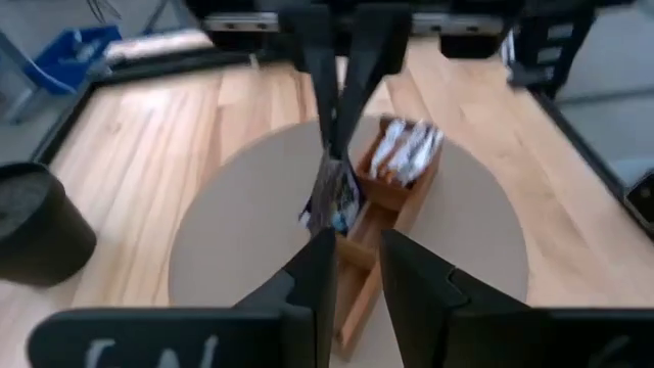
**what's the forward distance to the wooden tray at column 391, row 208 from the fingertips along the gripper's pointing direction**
9.2in

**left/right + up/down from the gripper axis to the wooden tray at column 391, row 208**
2.2in right, 3.5in down

